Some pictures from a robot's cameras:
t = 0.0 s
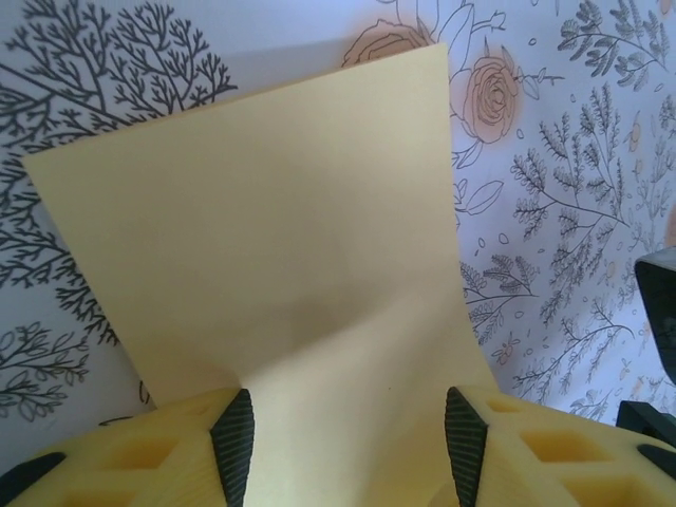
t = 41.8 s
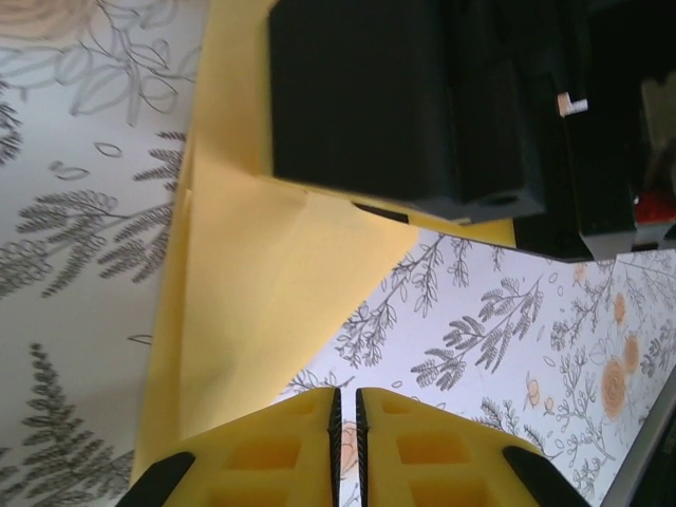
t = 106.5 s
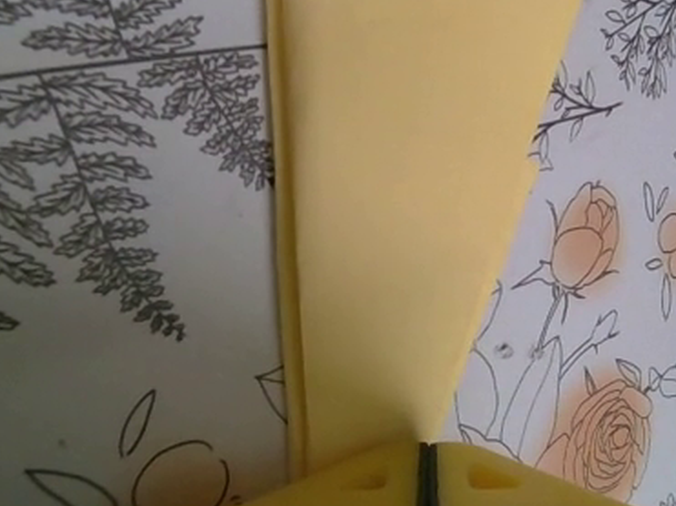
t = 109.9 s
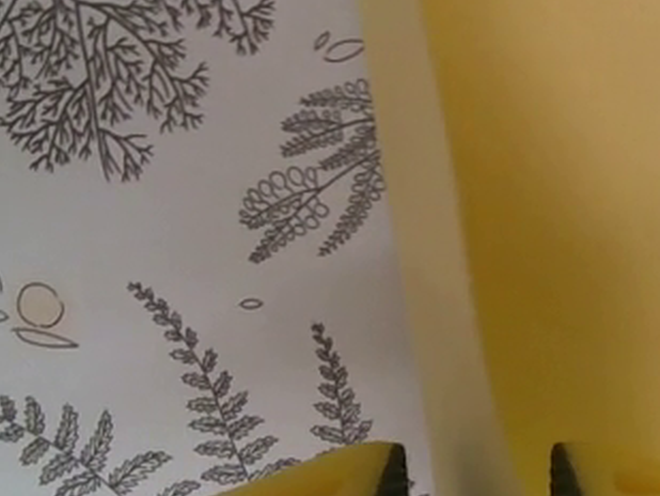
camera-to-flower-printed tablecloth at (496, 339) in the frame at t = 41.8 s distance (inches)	7.8
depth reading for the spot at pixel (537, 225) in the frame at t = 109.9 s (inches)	4.4
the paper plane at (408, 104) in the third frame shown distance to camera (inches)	3.5
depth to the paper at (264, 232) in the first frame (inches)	3.5
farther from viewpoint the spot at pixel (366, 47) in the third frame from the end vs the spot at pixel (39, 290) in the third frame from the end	spot at pixel (39, 290) in the third frame from the end
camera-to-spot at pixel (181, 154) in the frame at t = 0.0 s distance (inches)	3.0
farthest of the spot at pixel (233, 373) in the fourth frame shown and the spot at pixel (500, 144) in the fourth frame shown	spot at pixel (233, 373) in the fourth frame shown
